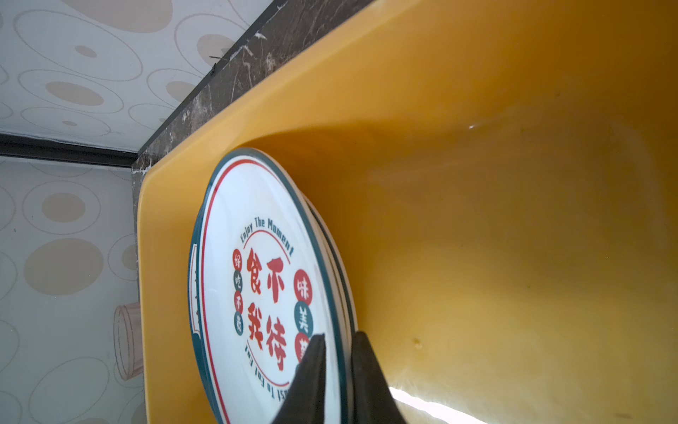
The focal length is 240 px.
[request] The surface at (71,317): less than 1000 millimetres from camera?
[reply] yes
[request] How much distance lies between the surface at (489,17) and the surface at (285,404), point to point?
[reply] 111 millimetres
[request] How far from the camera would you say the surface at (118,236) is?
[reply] 543 millimetres
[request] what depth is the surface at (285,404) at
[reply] 61 millimetres
